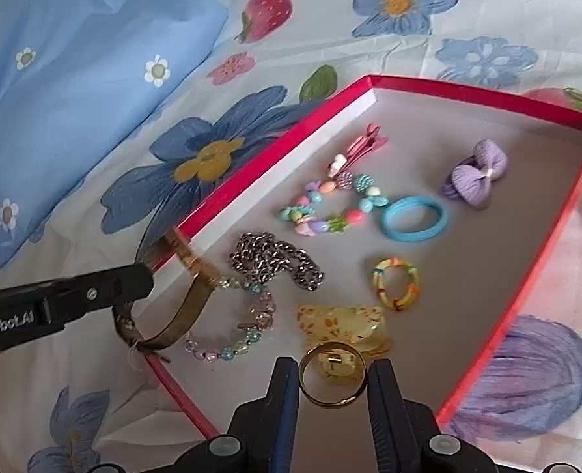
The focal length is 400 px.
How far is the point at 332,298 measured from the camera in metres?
0.217

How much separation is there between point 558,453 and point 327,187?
21.9 cm

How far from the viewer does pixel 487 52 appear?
0.363 metres

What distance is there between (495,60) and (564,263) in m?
0.278

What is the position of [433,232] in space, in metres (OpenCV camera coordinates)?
(0.081, -0.003, 0.219)

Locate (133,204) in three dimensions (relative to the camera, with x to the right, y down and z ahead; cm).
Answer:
(-17.2, -3.7, 41.5)

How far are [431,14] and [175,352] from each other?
0.465m

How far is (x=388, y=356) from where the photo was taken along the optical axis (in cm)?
18.0

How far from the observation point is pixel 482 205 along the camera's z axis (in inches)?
8.70

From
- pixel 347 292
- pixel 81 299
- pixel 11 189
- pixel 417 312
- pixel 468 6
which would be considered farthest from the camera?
pixel 11 189

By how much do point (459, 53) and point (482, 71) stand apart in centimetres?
3.7

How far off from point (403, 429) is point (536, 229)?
167 mm

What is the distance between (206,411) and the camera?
19.5cm

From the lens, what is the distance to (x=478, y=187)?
0.220m

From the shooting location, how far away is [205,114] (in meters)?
0.511

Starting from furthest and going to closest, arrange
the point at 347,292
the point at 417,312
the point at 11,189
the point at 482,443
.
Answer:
the point at 11,189, the point at 347,292, the point at 417,312, the point at 482,443

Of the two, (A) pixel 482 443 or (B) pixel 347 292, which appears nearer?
(A) pixel 482 443

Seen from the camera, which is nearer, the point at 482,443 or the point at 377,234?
the point at 482,443

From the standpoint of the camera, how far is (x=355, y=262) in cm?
22.9

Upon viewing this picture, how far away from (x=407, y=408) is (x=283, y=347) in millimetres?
124

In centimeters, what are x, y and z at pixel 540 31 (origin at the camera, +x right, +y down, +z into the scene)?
(27.6, -24.3, 35.1)

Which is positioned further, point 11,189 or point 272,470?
point 11,189

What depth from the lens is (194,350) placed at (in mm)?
224
